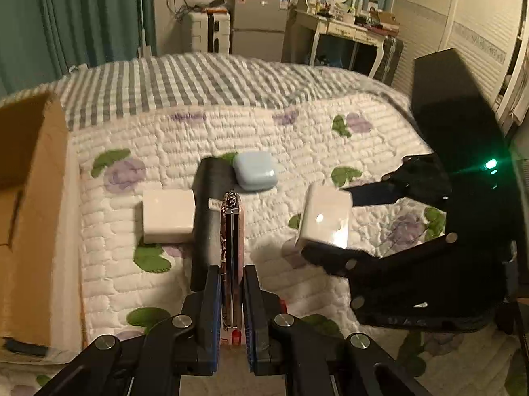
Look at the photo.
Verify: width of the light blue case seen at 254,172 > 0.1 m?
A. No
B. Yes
A

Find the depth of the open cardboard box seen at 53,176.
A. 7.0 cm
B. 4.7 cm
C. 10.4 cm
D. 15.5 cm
D

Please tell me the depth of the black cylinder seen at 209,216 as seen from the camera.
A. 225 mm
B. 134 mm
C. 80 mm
A

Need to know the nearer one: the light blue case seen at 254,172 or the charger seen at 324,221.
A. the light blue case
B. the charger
B

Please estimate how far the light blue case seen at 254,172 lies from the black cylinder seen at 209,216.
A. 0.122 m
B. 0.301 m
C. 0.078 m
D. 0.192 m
C

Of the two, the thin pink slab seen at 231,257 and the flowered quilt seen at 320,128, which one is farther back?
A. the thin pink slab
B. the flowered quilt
B

